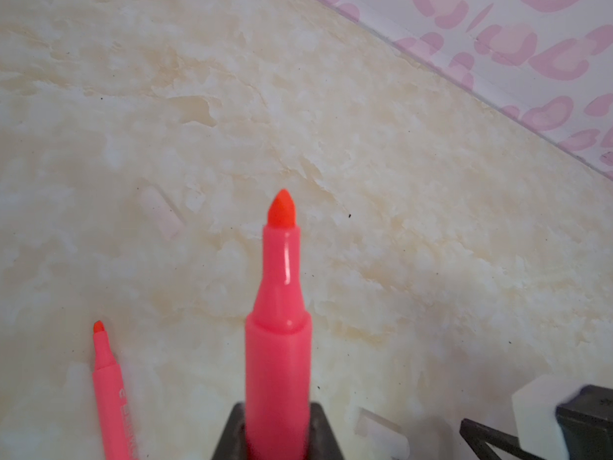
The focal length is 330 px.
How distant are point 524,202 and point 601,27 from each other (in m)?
0.21

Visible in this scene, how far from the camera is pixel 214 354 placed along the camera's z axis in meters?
0.22

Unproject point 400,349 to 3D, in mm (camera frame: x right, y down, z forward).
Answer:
(77, 94, 288)

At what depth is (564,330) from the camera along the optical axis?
39.1 cm

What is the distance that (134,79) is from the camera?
26.2 centimetres

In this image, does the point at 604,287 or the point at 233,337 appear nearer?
the point at 233,337

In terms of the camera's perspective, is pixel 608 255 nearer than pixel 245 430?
No

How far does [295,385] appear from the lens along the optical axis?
0.07m

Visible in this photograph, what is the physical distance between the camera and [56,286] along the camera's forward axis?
190 mm

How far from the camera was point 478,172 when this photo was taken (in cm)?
42.4

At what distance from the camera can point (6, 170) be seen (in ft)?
0.65

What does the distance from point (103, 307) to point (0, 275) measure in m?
0.06

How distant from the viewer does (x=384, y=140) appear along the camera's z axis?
0.37 meters

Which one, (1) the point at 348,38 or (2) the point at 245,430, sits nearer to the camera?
(2) the point at 245,430

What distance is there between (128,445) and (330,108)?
0.31 m

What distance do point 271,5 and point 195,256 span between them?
287 millimetres

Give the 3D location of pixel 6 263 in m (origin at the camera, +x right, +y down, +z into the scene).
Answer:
(-0.181, 0.019, 0.182)

